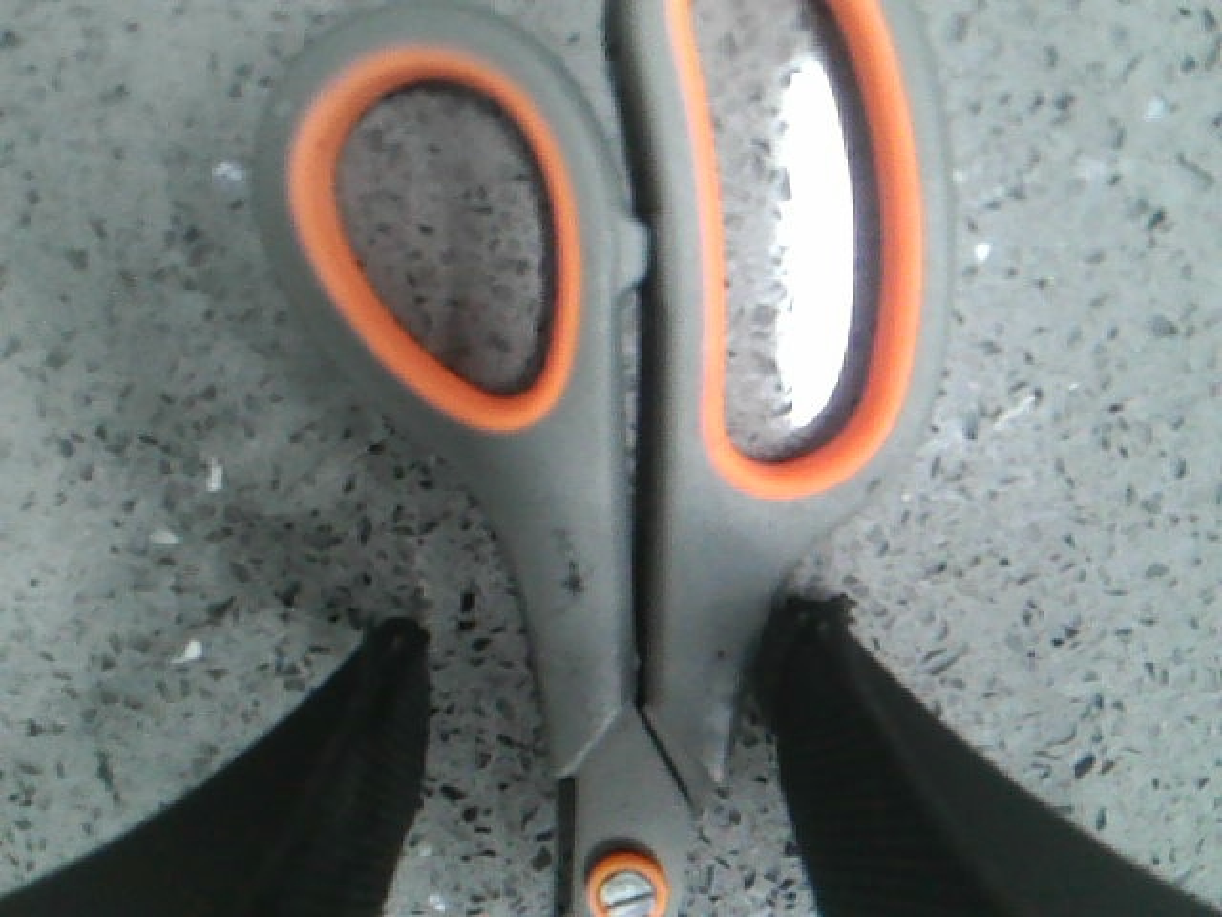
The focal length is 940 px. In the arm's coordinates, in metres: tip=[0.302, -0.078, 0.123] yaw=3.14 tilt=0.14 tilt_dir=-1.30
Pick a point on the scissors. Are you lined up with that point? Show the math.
Scissors: at (589, 459)
Going straight down, the gripper lands at: (609, 685)
Error right in the image ≈ -0.004 m
Error up in the image ≈ 0.029 m
Image right, in the arm's axes = (cos(yaw), sin(yaw)) = (cos(3.14), sin(3.14)) = (-1.000, 0.002)
Image up, in the arm's axes = (-sin(yaw), cos(yaw)) = (-0.002, -1.000)
Move = error right * image right + error up * image up = -0.004 * (-1.000, 0.002) + 0.029 * (-0.002, -1.000) = (0.004, -0.029) m
Goal = tip + move = (0.302, -0.078) + (0.004, -0.029) = (0.306, -0.107) m
Distance to move = sqrt(0.004^2 + (-0.029)^2) = 0.029 m
Lined up (within 0.02 m)? 0.029 >= 0.02, so no
